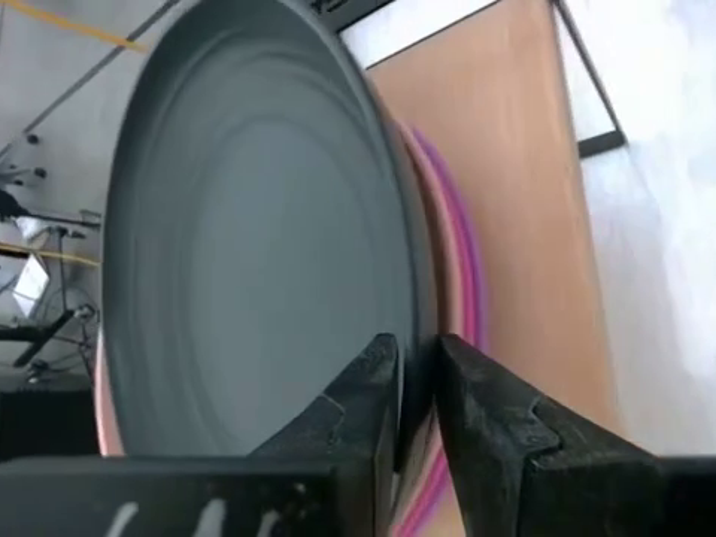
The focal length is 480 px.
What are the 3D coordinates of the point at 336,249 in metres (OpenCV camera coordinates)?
(-0.006, -0.006, 0.147)

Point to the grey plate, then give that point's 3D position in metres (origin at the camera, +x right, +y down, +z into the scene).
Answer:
(243, 224), at (-0.042, -0.016, 0.180)

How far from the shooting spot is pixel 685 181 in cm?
24.3

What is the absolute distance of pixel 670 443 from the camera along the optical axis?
0.768ft

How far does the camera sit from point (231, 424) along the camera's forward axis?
0.18m

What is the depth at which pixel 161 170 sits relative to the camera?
0.693 feet

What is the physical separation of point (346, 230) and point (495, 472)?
88 mm

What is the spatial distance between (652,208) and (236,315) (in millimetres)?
221

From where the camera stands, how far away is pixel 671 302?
24.1cm

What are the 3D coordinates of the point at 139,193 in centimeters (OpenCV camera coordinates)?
(-9.7, -3.4, 22.0)

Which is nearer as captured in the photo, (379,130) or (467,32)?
(379,130)

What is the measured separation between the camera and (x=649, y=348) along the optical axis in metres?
0.24

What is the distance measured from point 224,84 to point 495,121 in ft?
0.32

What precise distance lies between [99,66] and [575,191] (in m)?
3.25

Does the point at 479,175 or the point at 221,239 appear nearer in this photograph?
the point at 479,175

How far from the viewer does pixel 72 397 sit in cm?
187.0

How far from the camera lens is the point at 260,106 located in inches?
6.61

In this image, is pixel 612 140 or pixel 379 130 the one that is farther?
pixel 612 140
